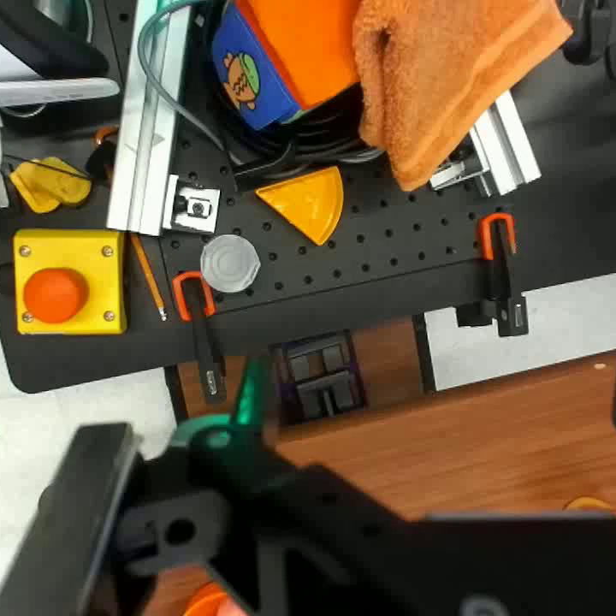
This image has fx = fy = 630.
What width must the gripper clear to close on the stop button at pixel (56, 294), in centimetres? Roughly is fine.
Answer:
Best guess: 8 centimetres.
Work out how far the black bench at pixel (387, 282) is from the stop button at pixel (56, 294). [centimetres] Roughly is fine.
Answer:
It comes to 26 centimetres.
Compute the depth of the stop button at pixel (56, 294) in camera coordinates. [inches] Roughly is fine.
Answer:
Estimated at 17 inches.
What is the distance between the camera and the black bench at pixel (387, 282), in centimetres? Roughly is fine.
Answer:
53 centimetres from the camera.
